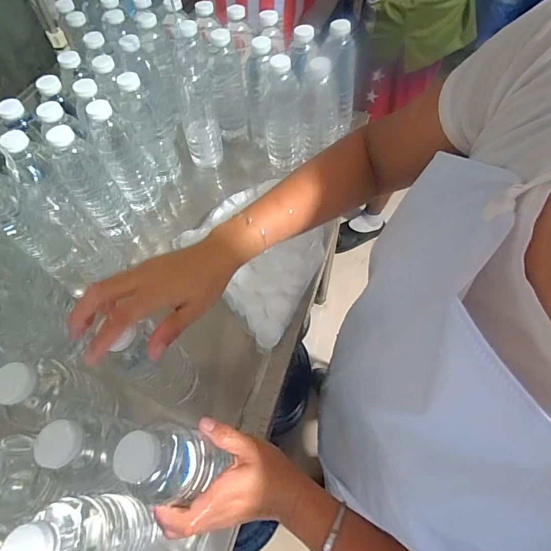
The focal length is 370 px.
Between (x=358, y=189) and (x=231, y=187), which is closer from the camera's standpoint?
(x=358, y=189)

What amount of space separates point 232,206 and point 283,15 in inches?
22.37

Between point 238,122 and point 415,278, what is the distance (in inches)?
20.94

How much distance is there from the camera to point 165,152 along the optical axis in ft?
2.09

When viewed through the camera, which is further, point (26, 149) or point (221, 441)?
point (26, 149)

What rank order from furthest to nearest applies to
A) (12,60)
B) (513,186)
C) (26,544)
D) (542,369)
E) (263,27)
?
(12,60)
(263,27)
(26,544)
(513,186)
(542,369)

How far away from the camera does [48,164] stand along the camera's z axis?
0.48 m

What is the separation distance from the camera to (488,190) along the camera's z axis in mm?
233

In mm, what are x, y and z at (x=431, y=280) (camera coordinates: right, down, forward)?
(109, 0, 264)

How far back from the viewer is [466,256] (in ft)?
0.78

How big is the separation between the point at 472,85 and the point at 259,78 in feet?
1.28

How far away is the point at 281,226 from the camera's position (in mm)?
389

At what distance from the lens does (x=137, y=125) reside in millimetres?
575

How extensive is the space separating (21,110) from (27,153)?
2.97 inches

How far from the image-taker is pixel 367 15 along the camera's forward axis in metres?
0.79

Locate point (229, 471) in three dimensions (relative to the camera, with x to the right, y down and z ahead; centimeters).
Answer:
(-4.4, 17.3, 36.8)

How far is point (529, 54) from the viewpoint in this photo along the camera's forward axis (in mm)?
218

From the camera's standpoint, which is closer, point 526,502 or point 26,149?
point 526,502

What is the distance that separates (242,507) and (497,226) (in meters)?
0.32

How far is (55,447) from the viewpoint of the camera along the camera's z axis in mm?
292

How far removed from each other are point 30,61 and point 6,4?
0.10m

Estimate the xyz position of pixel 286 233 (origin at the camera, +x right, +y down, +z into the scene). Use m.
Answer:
(0.011, -0.049, 0.396)

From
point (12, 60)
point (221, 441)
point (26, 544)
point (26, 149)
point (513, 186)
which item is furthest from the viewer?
point (12, 60)
